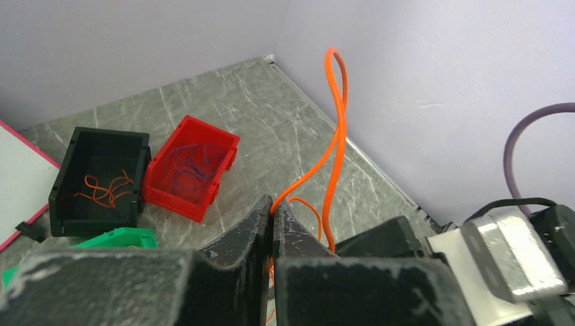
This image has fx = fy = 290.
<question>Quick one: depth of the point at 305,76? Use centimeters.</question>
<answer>It's roughly 88.0 centimeters from the lens.</answer>
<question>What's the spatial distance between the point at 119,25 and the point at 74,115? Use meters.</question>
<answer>The distance is about 0.212 meters.</answer>
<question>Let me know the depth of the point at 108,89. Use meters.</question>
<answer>About 0.625 meters from the camera.</answer>
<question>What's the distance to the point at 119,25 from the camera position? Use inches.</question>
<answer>Somewhere near 21.4 inches.</answer>
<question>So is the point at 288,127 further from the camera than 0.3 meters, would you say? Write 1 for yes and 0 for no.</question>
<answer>1</answer>
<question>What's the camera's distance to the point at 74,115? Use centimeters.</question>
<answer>60.5 centimeters or so.</answer>
